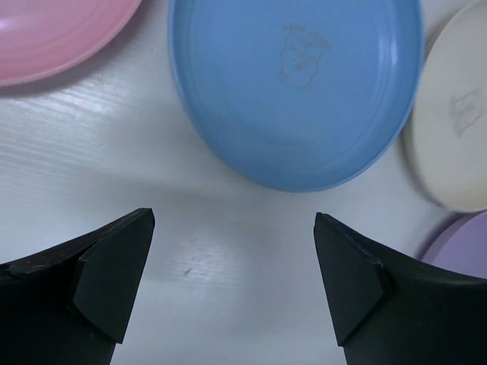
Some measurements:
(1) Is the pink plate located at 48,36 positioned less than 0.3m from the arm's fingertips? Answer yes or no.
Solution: Yes
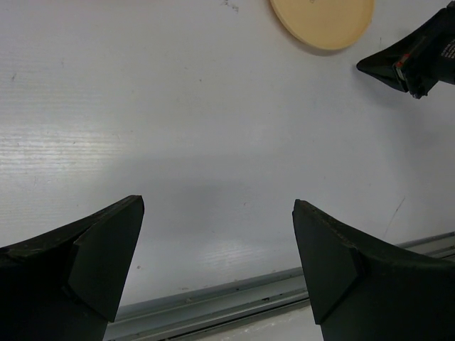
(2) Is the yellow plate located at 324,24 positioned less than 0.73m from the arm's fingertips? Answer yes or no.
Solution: Yes
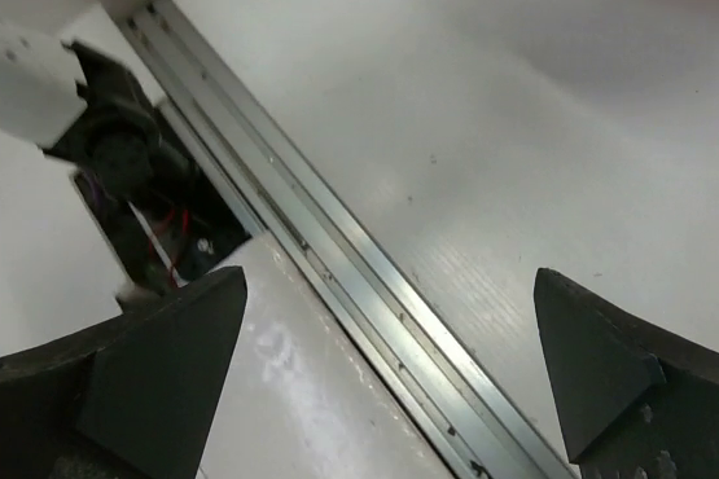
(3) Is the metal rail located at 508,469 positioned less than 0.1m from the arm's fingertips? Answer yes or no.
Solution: No
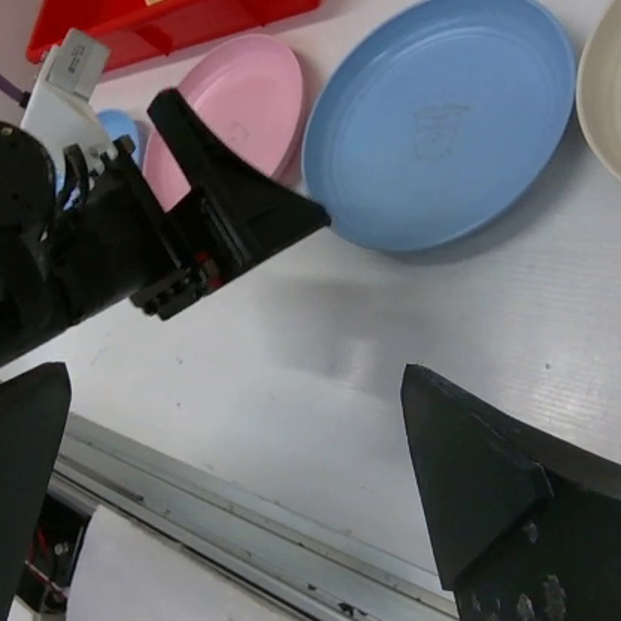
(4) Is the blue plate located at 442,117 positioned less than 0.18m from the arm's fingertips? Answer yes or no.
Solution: No
